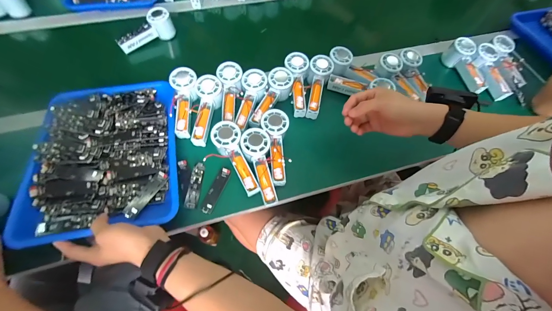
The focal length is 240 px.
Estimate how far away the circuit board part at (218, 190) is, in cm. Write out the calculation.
Opposite edges: (227, 168), (204, 213)
Physical size ~ 9.9 cm
Size in the image = sqrt((227 - 204)**2 + (213 - 168)**2) = 51 px
Distance = focal length * physical size / size in the image = 240 * 9.9 / 51 = 46.6 cm
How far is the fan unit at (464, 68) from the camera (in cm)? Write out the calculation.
Opposite edges: (448, 47), (487, 87)
Physical size ~ 14.9 cm
Size in the image = sqrt((487 - 448)**2 + (87 - 47)**2) = 56 px
Distance = focal length * physical size / size in the image = 240 * 14.9 / 56 = 63.9 cm
